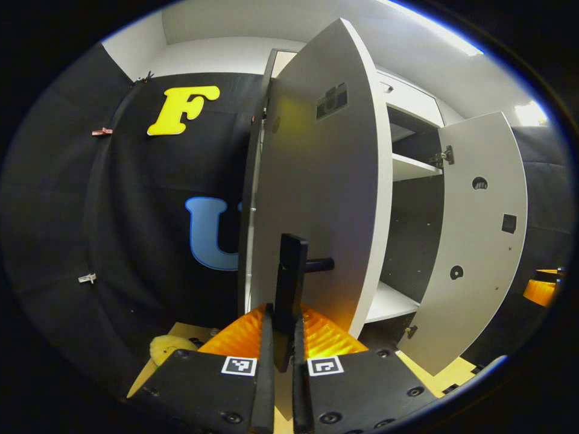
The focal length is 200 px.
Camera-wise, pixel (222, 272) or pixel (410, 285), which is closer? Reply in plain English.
Should be pixel (410, 285).
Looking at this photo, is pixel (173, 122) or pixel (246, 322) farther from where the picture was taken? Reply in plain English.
Pixel (173, 122) is more distant.
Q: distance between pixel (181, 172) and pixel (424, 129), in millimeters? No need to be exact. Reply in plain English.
Straight line: 834 millimeters.
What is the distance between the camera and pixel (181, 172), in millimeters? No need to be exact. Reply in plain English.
It's 608 millimeters away.
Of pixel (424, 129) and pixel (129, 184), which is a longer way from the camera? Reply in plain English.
Pixel (129, 184), I'd say.
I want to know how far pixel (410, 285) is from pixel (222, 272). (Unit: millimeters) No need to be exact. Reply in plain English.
~662 millimeters
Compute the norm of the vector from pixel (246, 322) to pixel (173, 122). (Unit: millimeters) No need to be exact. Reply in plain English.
Close to 814 millimeters.
